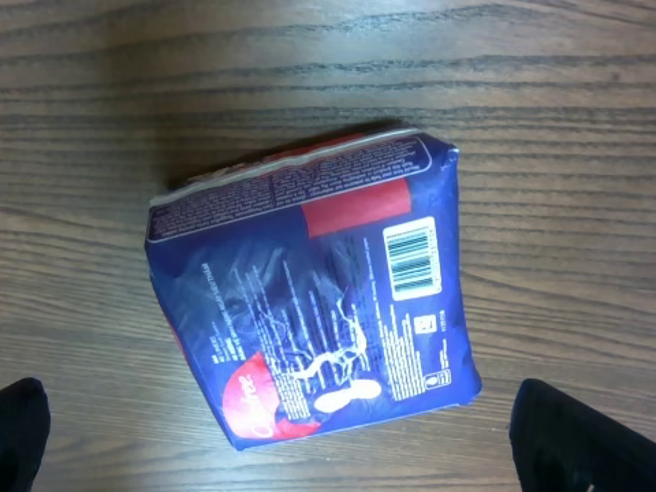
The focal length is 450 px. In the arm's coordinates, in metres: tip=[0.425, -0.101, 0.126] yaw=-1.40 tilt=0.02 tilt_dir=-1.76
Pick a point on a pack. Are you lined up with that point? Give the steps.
Pack: at (301, 245)
Going straight down, the gripper lands at: (264, 249)
Offset right in the picture ≈ 0.013 m
Offset up in the picture ≈ 0.002 m
Picture right, in the arm's axes = (cos(yaw), sin(yaw)) = (cos(-1.40), sin(-1.40)) = (0.170, -0.985)
Picture up, in the arm's axes = (-sin(yaw), cos(yaw)) = (0.985, 0.170)
Move = offset right * picture right + offset up * picture up = 0.013 * (0.170, -0.985) + 0.002 * (0.985, 0.170) = (0.004, -0.012) m
Goal = tip + move = (0.425, -0.101) + (0.004, -0.012) = (0.429, -0.113) m
Length of the move = sqrt(0.004^2 + (-0.012)^2) = 0.013 m
Lined up (within 0.02 m)? 0.013 < 0.02, so yes
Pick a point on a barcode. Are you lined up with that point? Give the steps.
Barcode: at (410, 238)
Going straight down, the gripper lands at: (264, 249)
Offset right in the picture ≈ 0.053 m
Offset up in the picture ≈ 0.005 m
Picture right, in the arm's axes = (cos(yaw), sin(yaw)) = (cos(-1.40), sin(-1.40)) = (0.170, -0.985)
Picture up, in the arm's axes = (-sin(yaw), cos(yaw)) = (0.985, 0.170)
Move = offset right * picture right + offset up * picture up = 0.053 * (0.170, -0.985) + 0.005 * (0.985, 0.170) = (0.014, -0.051) m
Goal = tip + move = (0.425, -0.101) + (0.014, -0.051) = (0.439, -0.152) m
Length of the move = sqrt(0.014^2 + (-0.051)^2) = 0.053 m
Lined up (within 0.02 m)? 0.053 >= 0.02, so no
